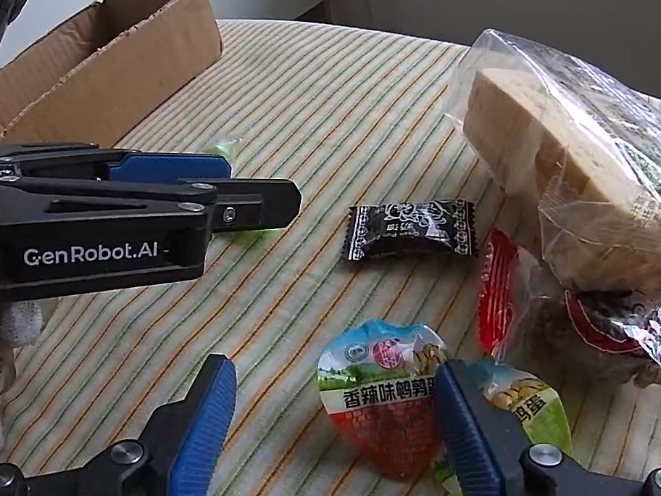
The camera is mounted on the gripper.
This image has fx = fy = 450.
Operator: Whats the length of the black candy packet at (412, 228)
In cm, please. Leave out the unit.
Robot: 5.0
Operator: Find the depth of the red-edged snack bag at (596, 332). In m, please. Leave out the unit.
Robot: 0.107
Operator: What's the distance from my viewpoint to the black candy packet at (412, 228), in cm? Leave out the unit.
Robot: 16.5
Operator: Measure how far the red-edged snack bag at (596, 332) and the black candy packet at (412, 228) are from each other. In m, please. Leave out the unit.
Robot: 0.078
